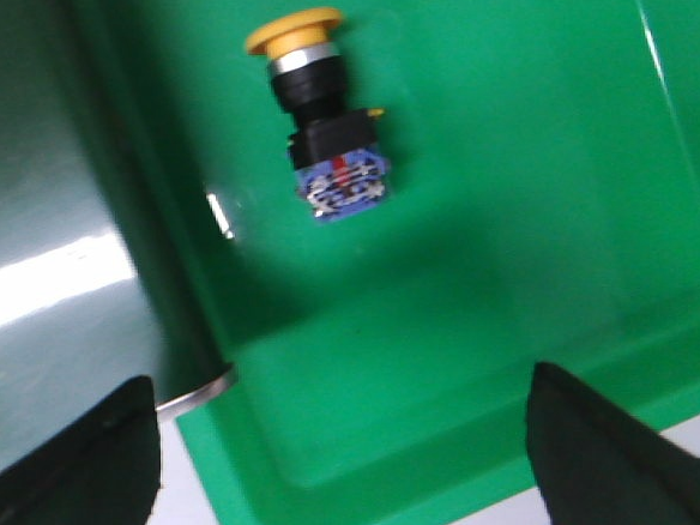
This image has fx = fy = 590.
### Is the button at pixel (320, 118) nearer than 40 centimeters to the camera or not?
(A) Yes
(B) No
(A)

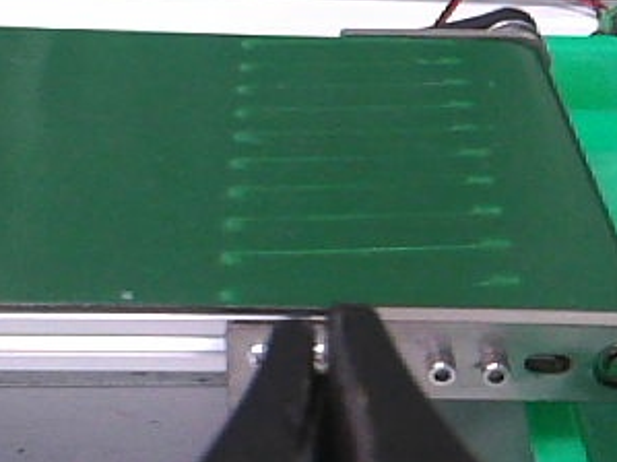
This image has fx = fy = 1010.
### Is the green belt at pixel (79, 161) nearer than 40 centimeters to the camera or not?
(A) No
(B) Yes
(B)

